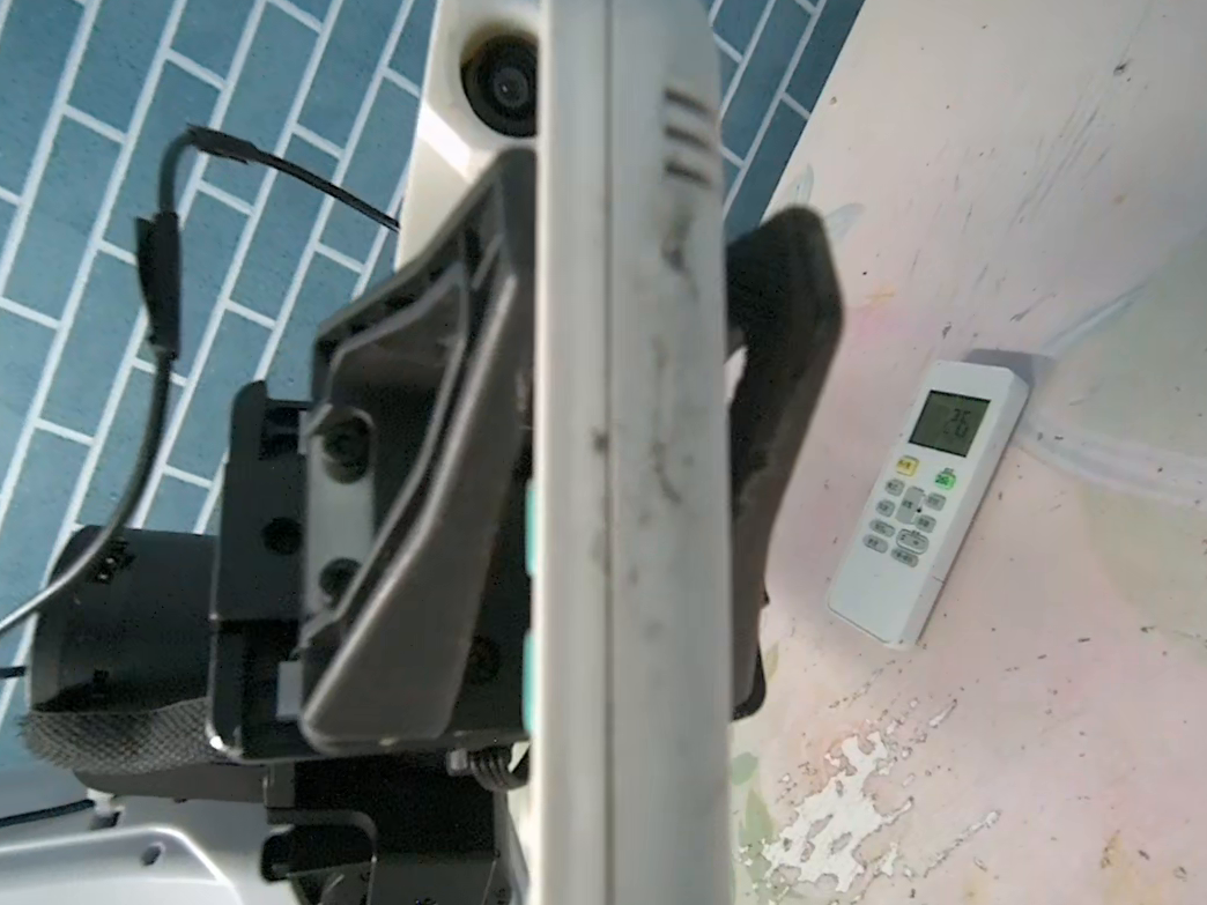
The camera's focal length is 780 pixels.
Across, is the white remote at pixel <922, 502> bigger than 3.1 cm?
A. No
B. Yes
B
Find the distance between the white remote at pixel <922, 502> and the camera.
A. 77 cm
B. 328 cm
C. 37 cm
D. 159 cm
C
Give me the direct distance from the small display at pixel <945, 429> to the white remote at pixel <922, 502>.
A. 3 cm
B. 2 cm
A
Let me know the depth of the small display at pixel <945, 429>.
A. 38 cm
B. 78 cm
A
